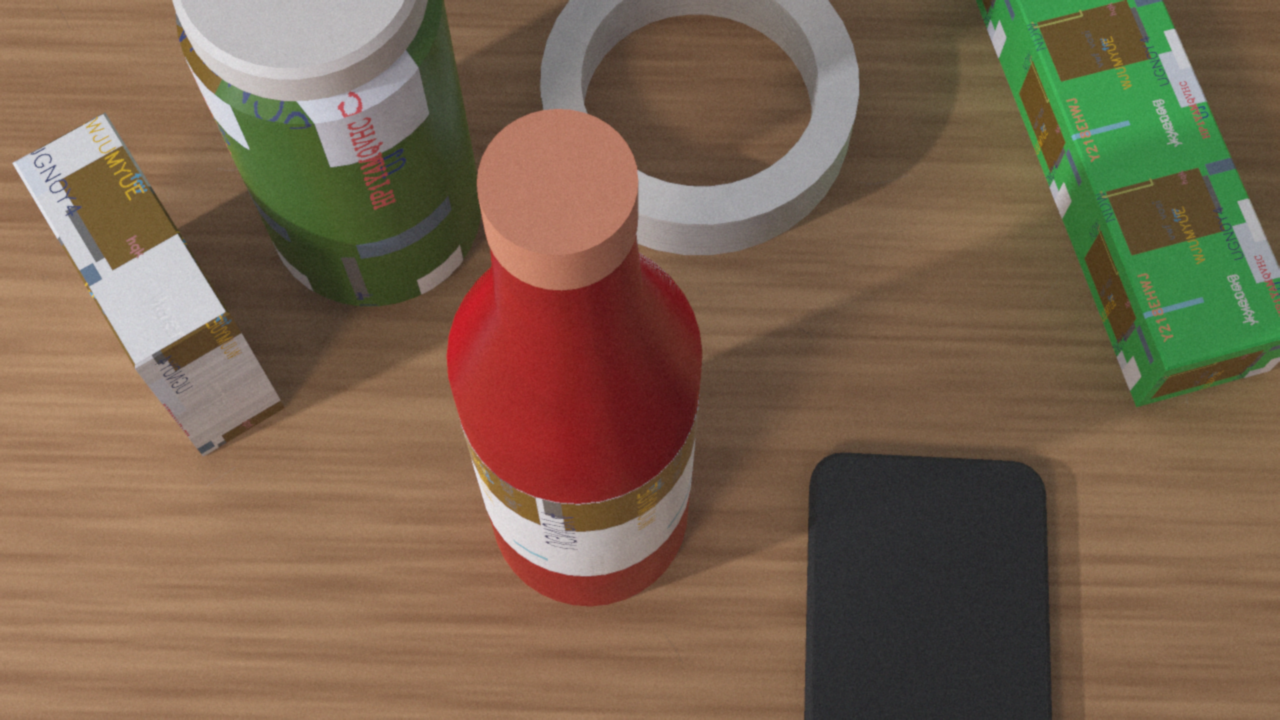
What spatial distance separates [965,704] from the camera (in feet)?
1.718

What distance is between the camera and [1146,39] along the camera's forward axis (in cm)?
56.8

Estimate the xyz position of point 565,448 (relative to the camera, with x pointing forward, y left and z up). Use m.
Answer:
(0.404, 0.017, -0.020)

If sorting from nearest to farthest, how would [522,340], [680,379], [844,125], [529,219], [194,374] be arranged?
[529,219] → [522,340] → [680,379] → [194,374] → [844,125]

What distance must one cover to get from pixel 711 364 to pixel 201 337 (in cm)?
16.2

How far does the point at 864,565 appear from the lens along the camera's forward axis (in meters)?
0.538

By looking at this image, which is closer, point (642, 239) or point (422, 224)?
point (422, 224)

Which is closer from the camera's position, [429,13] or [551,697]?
[429,13]

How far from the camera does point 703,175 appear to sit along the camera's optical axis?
23.27 inches

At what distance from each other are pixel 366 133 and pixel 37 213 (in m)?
0.175

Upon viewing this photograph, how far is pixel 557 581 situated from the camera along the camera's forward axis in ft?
1.694

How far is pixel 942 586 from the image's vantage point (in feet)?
1.758

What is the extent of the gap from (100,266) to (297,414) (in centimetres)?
9.2

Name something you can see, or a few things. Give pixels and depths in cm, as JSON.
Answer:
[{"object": "bottle", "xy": [575, 367], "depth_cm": 38.2}]

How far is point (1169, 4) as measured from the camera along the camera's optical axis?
0.613 metres

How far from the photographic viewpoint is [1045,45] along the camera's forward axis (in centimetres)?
56.7

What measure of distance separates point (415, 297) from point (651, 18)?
0.417ft

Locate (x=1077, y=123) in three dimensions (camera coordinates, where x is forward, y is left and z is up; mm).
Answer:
(558, -135, 73)
